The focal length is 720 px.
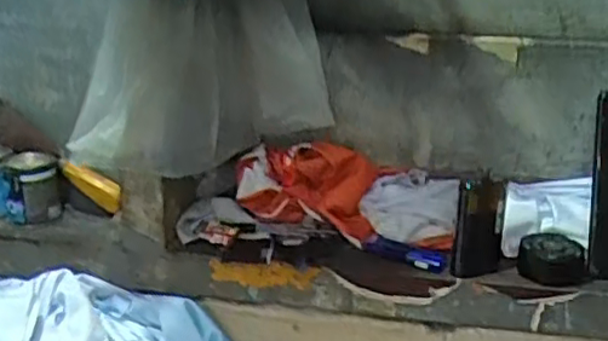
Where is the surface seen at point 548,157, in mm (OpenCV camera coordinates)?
(233, -12, 687)

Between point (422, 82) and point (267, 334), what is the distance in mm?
283

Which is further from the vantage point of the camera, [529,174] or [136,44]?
[529,174]

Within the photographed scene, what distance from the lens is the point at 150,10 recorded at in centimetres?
56.4

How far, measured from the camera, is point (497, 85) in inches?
25.62

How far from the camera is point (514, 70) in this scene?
64.2 cm

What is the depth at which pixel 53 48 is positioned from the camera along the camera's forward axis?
69.8 cm

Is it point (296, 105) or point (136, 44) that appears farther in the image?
point (296, 105)

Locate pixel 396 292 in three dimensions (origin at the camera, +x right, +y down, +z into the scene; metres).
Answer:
(0.084, 0.111, 0.655)

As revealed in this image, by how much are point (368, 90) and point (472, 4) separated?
119 mm

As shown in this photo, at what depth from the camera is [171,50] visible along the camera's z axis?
58.2 centimetres

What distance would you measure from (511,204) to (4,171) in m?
0.486

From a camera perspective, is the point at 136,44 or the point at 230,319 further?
the point at 230,319

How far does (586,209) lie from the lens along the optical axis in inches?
26.16

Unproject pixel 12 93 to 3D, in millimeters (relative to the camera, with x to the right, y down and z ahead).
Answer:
(-291, -77, 730)

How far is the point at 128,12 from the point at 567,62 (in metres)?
0.381

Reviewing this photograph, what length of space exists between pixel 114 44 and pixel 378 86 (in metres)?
0.237

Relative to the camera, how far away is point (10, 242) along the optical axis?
0.703m

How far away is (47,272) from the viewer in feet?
2.205

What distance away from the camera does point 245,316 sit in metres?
0.697

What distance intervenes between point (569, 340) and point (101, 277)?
441 mm
